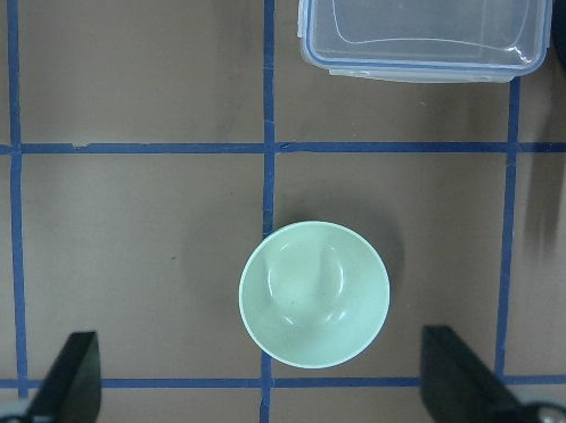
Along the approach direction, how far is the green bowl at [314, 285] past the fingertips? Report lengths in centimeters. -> approx. 35.4 cm
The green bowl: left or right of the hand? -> right
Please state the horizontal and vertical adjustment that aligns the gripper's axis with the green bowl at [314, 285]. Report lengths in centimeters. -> right 8.3 cm and down 11.7 cm
